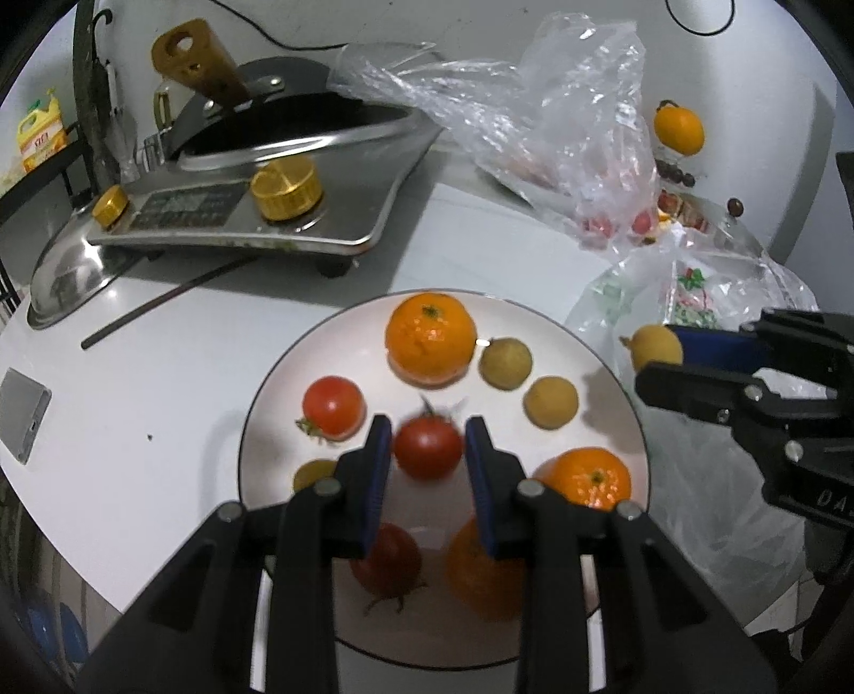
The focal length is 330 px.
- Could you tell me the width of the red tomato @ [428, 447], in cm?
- 2.6 centimeters
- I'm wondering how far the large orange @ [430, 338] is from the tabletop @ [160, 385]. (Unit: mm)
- 177 millimeters
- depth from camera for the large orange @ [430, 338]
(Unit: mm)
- 143 millimeters
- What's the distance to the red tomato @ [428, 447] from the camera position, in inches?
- 4.2 inches
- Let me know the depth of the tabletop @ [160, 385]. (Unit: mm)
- 160 millimeters
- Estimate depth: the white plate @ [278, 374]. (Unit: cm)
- 13.8 centimeters
